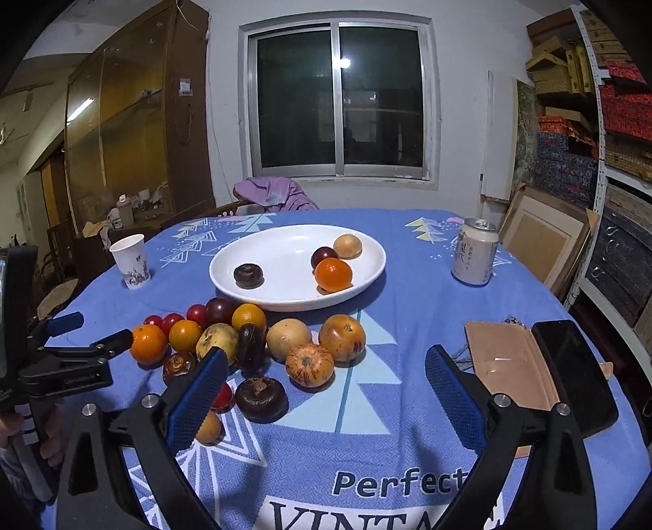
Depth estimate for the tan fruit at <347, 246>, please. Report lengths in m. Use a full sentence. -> Measured from the camera, the tan fruit at <347, 246> is 0.392 m away.
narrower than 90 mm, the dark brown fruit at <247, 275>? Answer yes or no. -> Yes.
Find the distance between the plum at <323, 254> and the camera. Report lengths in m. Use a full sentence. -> Measured from the camera, the plum at <323, 254> is 0.342 m away.
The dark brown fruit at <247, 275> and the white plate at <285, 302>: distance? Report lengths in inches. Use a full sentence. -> The dark brown fruit at <247, 275> and the white plate at <285, 302> sit about 3.8 in from each other.
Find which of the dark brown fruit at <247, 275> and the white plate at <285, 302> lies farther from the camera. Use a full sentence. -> When the dark brown fruit at <247, 275> and the white plate at <285, 302> are compared by camera distance, the farther is the dark brown fruit.
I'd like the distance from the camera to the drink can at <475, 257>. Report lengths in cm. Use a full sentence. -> The drink can at <475, 257> appears at a camera distance of 31.1 cm.
